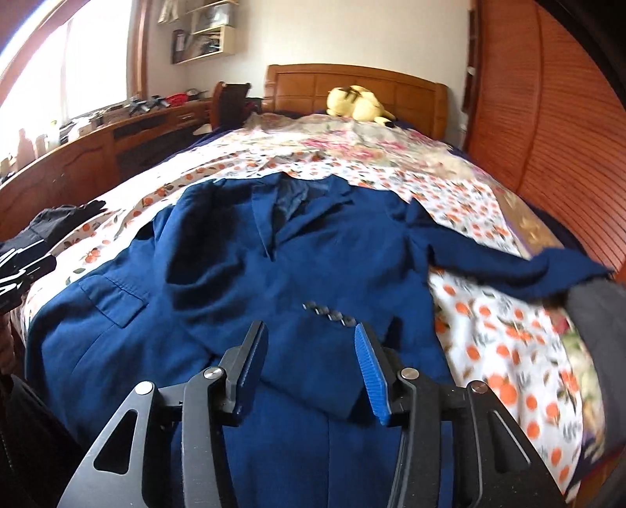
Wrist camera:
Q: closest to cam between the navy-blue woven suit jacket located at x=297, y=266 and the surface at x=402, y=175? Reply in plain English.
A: Out of the navy-blue woven suit jacket located at x=297, y=266 and the surface at x=402, y=175, closest to the camera is the navy-blue woven suit jacket located at x=297, y=266.
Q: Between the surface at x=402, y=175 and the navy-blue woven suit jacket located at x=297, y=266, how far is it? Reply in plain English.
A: The actual distance between the navy-blue woven suit jacket located at x=297, y=266 and the surface at x=402, y=175 is close to 0.565 m.
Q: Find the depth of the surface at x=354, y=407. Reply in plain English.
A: The photo places the surface at x=354, y=407 at a depth of 0.172 m.
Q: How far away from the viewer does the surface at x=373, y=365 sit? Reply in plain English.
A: In this image, the depth of the surface at x=373, y=365 is roughly 0.083 m.
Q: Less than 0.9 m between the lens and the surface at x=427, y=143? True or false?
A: false
